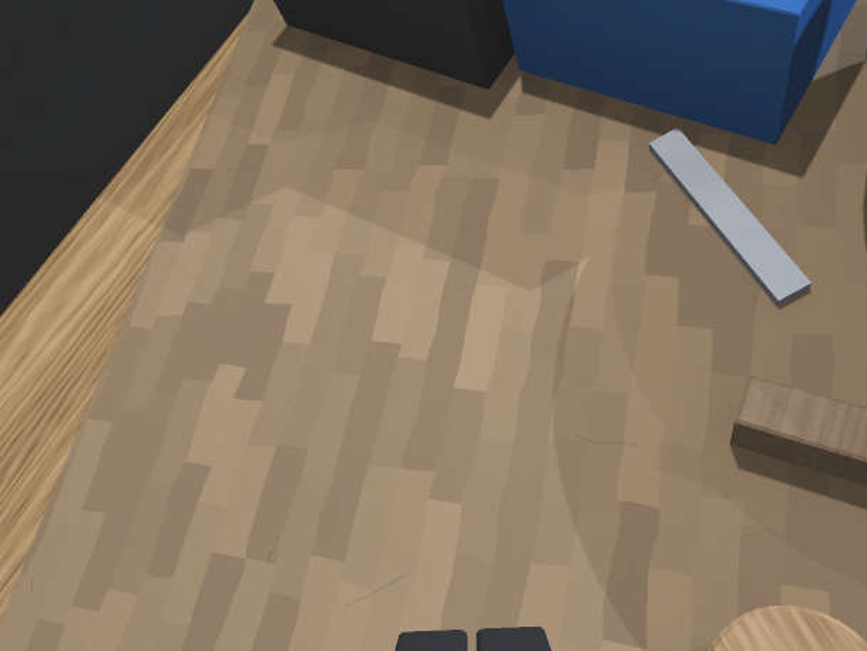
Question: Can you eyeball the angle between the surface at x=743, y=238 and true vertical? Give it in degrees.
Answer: 90

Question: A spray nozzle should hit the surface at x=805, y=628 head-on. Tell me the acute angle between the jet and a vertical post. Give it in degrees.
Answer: 0

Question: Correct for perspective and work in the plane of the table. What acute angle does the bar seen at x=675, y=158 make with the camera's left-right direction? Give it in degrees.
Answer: 66

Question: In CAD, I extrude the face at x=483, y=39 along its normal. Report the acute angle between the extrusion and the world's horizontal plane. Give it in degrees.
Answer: 0

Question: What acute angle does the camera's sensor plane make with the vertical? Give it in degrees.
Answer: 59

